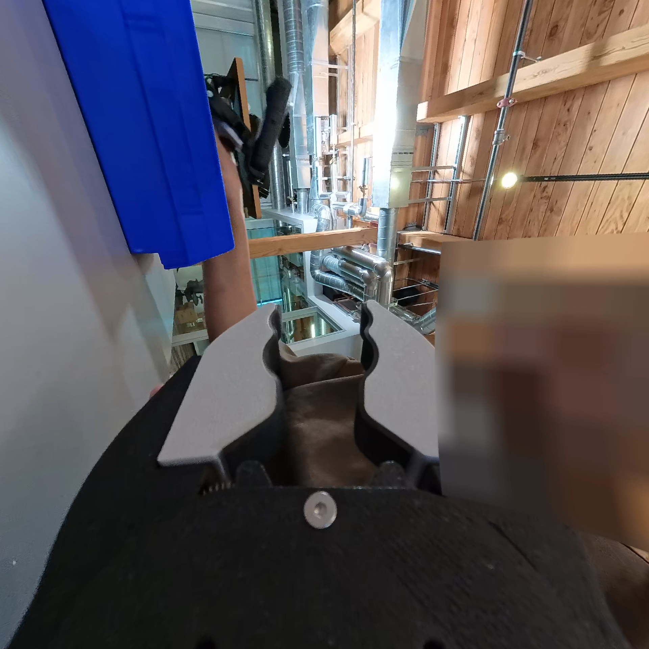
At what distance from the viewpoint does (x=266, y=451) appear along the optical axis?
72mm

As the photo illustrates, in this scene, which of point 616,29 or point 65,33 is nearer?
point 65,33

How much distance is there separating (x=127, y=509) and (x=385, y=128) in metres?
3.196

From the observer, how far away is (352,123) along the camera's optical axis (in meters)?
3.721

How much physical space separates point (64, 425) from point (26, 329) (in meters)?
0.040

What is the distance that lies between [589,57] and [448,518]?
269.0cm

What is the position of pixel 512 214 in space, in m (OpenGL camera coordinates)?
(1.725, 1.012, -2.497)

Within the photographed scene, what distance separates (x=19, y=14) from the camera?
15.7 cm

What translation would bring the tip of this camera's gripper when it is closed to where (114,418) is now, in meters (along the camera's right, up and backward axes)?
(-0.118, -0.062, -0.010)

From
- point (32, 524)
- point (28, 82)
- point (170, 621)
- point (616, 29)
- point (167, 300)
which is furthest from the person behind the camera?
point (616, 29)

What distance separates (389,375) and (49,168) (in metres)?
0.208

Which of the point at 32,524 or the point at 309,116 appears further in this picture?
the point at 309,116

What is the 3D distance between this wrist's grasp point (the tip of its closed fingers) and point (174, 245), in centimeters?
22.4

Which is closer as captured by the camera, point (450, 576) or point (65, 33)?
point (450, 576)

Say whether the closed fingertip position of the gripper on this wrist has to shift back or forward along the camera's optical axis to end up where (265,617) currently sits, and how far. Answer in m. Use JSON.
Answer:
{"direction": "back", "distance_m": 0.106}

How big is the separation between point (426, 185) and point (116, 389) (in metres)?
3.854

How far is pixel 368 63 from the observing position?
3.656 metres

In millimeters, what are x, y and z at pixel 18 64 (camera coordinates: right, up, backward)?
(-160, 136, -142)

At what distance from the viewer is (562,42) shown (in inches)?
76.56

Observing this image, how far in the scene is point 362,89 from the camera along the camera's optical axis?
153.26 inches

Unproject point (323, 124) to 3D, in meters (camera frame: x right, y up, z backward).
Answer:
(-0.008, 3.136, -4.277)

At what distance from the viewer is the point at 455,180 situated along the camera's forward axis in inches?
111.13

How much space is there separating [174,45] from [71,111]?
101mm

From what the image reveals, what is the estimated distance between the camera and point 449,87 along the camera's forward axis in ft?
9.128

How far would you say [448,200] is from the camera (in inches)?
121.48

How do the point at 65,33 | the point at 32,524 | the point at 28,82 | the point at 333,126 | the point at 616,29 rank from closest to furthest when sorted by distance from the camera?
the point at 32,524, the point at 28,82, the point at 65,33, the point at 616,29, the point at 333,126

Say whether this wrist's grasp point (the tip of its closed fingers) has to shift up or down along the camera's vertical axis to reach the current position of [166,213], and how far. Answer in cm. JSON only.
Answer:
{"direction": "up", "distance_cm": 10.2}
